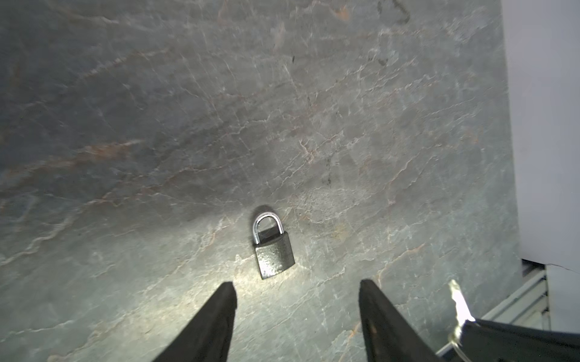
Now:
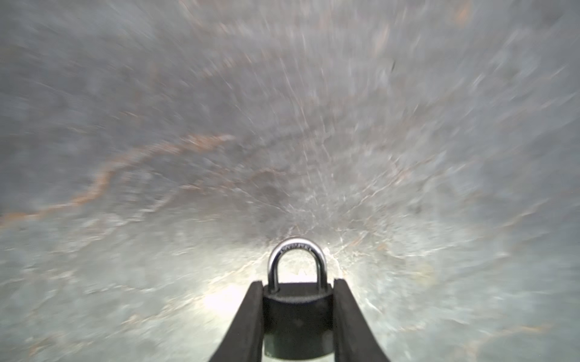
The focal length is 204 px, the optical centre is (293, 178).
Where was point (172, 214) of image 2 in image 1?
[79, 236]
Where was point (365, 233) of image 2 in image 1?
[289, 209]
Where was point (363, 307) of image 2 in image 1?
[297, 270]
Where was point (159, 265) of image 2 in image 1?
[75, 294]
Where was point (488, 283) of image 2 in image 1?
[384, 226]
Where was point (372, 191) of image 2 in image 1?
[290, 172]
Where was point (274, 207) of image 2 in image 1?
[200, 203]
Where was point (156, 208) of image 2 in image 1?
[55, 234]
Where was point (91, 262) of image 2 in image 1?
out of view
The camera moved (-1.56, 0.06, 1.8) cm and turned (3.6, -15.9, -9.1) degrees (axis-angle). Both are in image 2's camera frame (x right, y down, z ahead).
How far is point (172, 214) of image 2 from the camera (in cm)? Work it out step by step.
Match in image 1: (79, 236)
Lens distortion: small
With the camera's turn undone = (79, 236) rotated by (-3.6, 15.9, 9.1) degrees = (165, 212)
Parallax in x = 165 - 172 = -7 px, too small to triangulate
Depth ≈ 15.3 cm
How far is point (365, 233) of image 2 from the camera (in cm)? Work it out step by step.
Match in image 1: (289, 209)
Lens distortion: small
With the camera's turn undone = (289, 209) rotated by (-3.6, 15.9, 9.1) degrees = (341, 227)
Parallax in x = 341 - 365 = -24 px
Pixels from centre = 341 - 293 = 48 px
Depth = (focal length · move right - pixels from centre · move ahead) / parallax = (204 · (-1.56) - 48 · 1.8) / (-24) = (-318.24 - 86.4) / (-24) = -404.64 / (-24) = 16.9 cm
